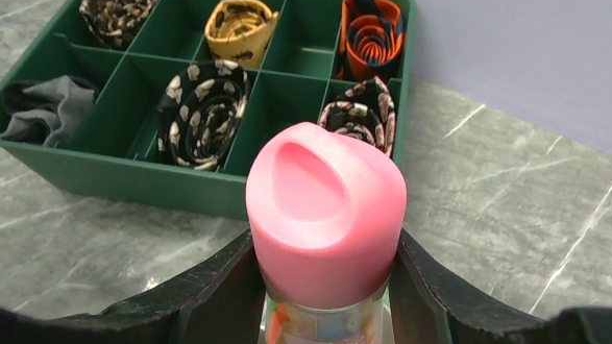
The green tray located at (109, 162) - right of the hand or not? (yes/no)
No

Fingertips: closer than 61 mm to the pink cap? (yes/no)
Yes

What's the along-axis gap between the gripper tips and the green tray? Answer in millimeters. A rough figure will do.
106 mm ahead.

